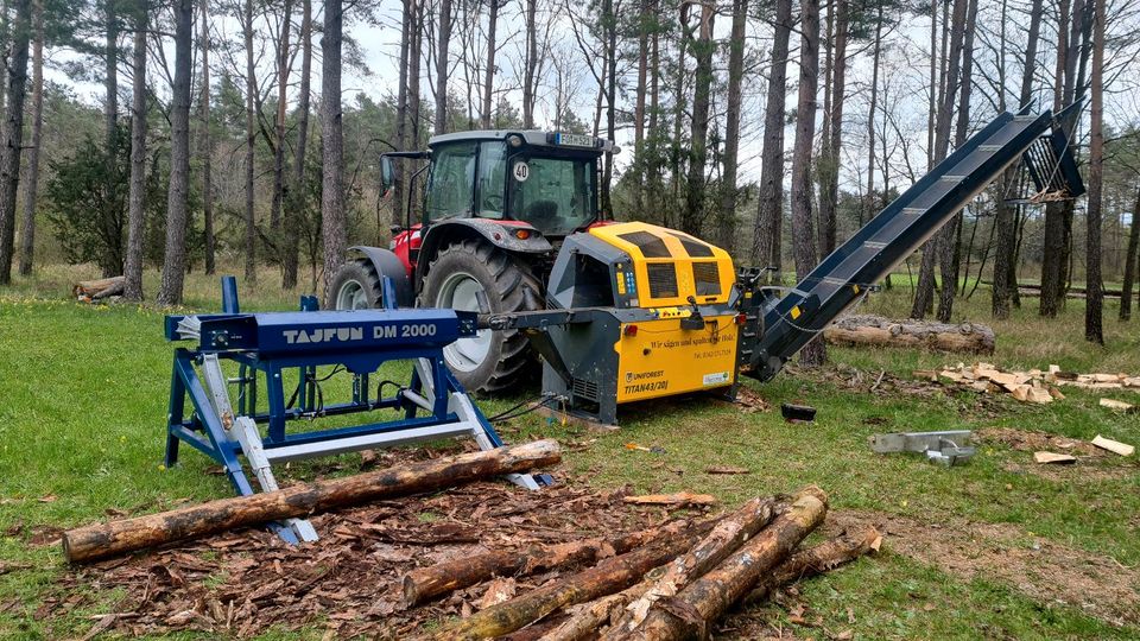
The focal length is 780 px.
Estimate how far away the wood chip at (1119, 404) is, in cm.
709.4
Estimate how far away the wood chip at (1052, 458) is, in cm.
528.5
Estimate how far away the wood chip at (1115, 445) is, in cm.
560.5
